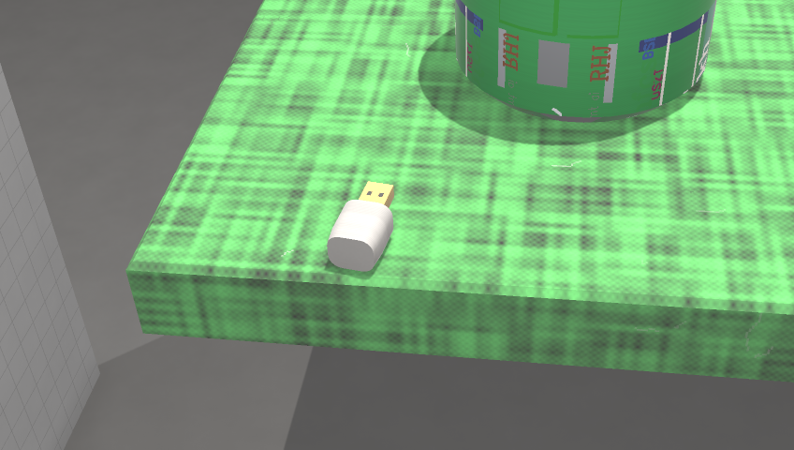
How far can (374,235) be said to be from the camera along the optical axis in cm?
29.8

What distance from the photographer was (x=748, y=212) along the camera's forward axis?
0.316 metres

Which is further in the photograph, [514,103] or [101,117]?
[101,117]

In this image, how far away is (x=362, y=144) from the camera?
13.86 inches

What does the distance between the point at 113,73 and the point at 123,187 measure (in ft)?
0.998

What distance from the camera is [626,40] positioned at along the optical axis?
0.331 meters

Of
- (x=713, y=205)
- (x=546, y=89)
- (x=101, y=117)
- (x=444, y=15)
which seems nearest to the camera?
(x=713, y=205)

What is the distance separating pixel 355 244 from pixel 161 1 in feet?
5.338

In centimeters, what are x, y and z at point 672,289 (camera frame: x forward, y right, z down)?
(29.2, 7.5, 1.8)

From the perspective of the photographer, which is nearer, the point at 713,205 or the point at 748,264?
the point at 748,264

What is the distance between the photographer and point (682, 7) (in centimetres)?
33.1

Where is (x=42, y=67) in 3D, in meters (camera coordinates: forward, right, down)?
(1.674, -0.556, -0.247)

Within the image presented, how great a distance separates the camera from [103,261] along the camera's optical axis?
1304 mm

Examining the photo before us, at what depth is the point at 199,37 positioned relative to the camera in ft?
5.661

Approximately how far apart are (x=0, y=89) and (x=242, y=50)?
0.586 metres

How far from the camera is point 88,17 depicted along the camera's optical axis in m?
1.795

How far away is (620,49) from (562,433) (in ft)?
2.578
